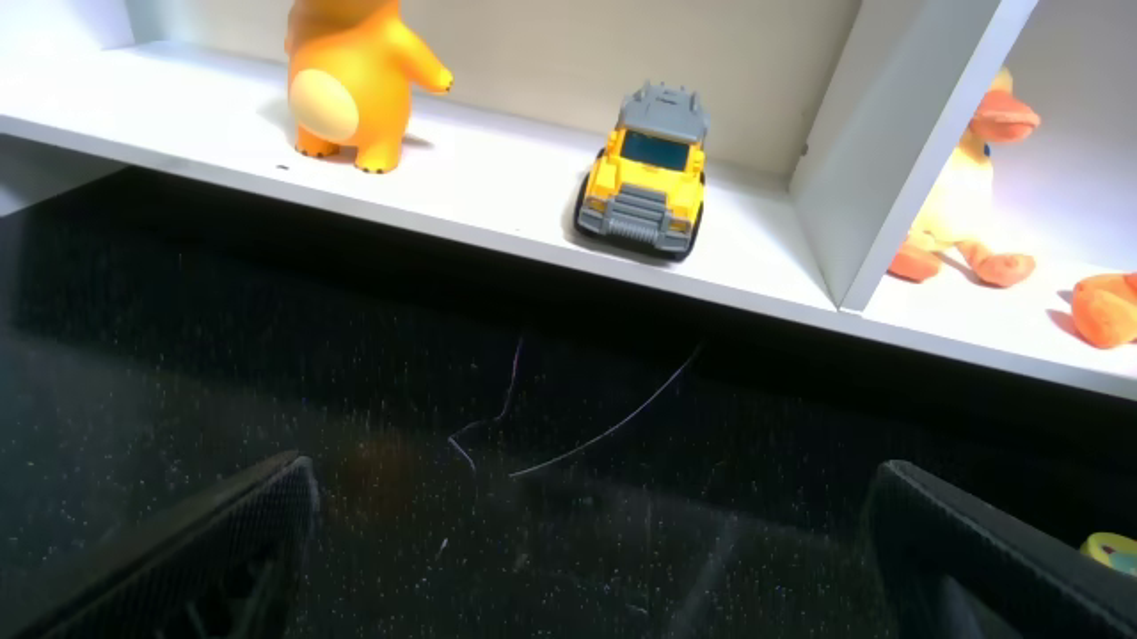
> With left and right reversed by mistake, which of the duck or the yellow truck would be picked as 'the one on the left'?
(a) the yellow truck (b) the duck
b
> A tool is carried from the yellow truck straight over to the duck. Does it head right or left in the picture?
(a) left (b) right
b
